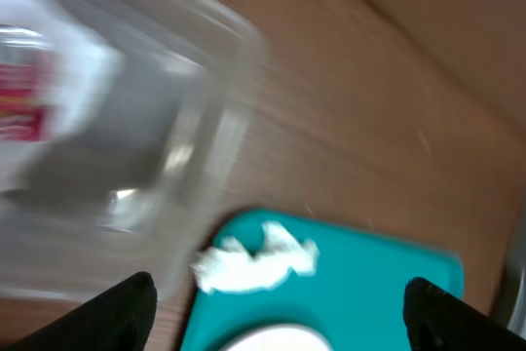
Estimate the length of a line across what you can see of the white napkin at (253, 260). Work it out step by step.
True size ~ 13.4 cm
Endpoints: (195, 280), (312, 240)
Apparent size = sqrt((312 - 195)**2 + (280 - 240)**2) = 124 px
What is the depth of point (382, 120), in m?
0.389
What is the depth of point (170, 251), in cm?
29.2
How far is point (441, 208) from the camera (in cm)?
46.3
